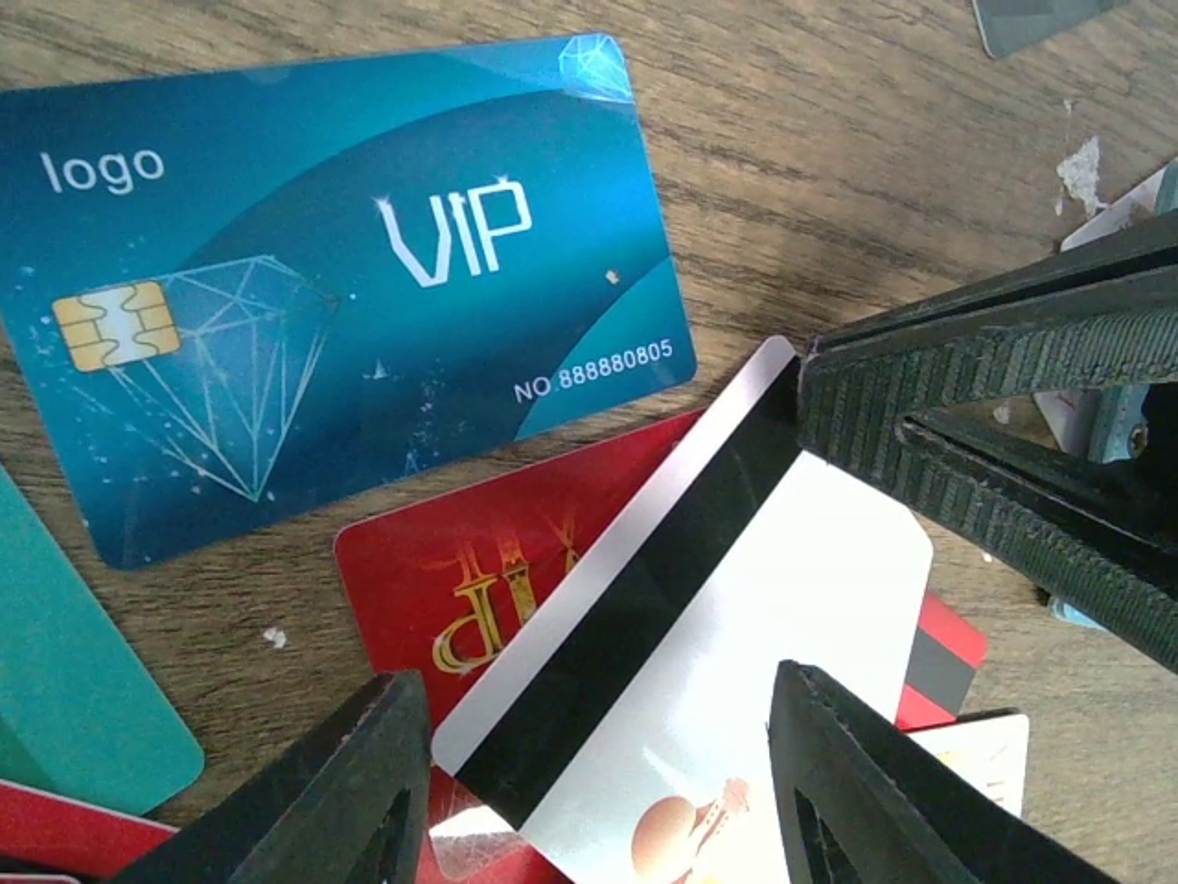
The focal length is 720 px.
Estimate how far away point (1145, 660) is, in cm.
17.9
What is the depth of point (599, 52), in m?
0.107
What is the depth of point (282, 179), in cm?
8.9
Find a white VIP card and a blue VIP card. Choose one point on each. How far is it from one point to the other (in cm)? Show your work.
White VIP card: at (983, 750), depth ≈ 15.1 cm
Blue VIP card: at (297, 286), depth ≈ 9.1 cm
Difference across the image ≈ 14.7 cm
Depth difference = 15.1 − 9.1 = 6.0 cm
Straight-line distance = √(difference across the image² + depth difference²) = √(14.7² + 6.0²) = 15.9 cm
